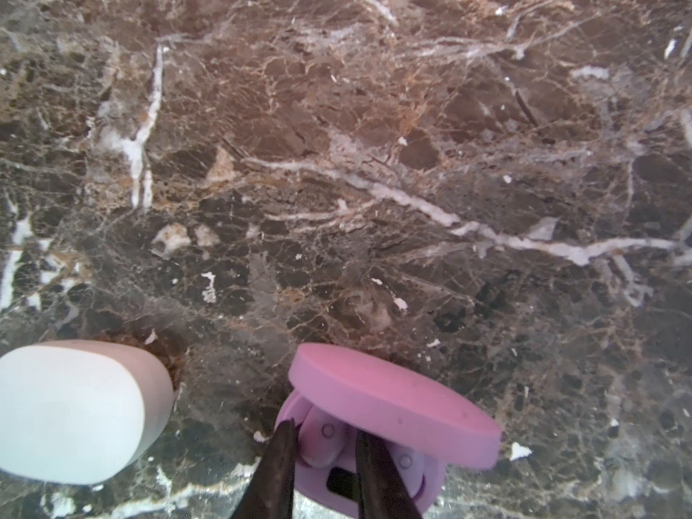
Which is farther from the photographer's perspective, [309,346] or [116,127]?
[116,127]

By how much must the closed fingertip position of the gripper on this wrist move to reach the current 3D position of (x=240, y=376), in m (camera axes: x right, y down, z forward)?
(-0.035, -0.008, 0.023)

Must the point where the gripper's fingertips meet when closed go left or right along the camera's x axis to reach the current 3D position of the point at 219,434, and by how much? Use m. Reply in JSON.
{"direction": "left", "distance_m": 0.043}

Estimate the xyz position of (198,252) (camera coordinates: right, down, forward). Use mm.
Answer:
(-63, -2, 120)

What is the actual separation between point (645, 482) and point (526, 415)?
0.162 ft

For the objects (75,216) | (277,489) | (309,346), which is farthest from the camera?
(75,216)

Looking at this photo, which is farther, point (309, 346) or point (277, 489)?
point (309, 346)

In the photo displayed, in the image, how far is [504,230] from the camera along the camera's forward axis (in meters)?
0.128

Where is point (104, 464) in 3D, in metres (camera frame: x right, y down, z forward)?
(-0.079, 0.063, 0.087)

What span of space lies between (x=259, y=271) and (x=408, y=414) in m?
0.079

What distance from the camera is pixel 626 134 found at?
135mm

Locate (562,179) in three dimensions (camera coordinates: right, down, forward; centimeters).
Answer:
(9.0, -3.1, 13.1)

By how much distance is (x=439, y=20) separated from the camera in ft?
0.448

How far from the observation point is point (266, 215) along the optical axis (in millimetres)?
123

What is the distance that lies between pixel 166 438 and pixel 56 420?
38 millimetres

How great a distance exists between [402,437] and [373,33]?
0.149 metres

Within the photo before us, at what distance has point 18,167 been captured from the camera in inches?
4.73

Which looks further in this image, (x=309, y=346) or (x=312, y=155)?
(x=312, y=155)

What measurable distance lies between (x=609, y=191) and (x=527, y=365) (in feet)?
0.251

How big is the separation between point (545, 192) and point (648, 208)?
42 mm

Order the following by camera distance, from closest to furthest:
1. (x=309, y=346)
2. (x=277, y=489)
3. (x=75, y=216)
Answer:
(x=277, y=489), (x=309, y=346), (x=75, y=216)

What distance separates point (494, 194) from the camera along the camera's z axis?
129 mm

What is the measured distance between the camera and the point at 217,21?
0.432ft

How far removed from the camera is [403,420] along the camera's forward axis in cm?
6.6

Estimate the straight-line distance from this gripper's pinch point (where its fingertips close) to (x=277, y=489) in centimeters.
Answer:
3.0

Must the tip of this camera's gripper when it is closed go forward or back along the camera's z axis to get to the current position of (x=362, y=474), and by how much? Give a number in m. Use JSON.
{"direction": "back", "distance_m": 0.023}

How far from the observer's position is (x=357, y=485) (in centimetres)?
9.7
